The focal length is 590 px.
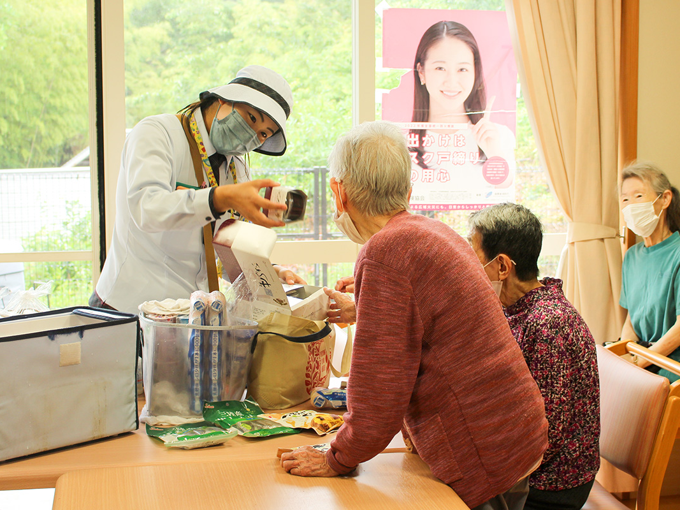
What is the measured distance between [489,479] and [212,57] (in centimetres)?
248

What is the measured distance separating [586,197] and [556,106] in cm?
49

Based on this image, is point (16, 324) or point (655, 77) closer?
point (16, 324)

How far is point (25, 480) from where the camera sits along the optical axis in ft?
3.59

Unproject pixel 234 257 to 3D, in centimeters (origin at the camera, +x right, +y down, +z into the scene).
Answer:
(-25, 1, 140)

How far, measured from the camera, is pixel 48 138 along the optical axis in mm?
2835

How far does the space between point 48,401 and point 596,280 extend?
2.61m

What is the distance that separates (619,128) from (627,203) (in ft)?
1.96

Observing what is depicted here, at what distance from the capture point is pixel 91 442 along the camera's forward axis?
1241 mm

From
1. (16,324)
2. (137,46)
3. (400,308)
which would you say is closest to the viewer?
(400,308)

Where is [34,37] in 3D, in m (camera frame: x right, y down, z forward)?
(-1.43, -1.02, 2.77)

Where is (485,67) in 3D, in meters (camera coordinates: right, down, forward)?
(0.77, -1.00, 3.11)

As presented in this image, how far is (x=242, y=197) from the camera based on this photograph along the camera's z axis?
54.3 inches

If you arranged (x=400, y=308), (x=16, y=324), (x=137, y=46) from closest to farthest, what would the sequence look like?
(x=400, y=308), (x=16, y=324), (x=137, y=46)

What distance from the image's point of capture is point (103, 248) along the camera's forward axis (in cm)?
290

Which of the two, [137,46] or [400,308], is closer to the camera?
[400,308]

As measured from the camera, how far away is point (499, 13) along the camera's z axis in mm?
3105

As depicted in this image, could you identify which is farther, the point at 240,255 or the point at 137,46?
the point at 137,46

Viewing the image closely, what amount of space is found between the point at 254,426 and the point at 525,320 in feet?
2.31

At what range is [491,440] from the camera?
1085mm

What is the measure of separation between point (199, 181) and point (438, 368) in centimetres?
101

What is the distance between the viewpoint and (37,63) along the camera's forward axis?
279cm

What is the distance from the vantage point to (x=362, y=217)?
1.23 meters
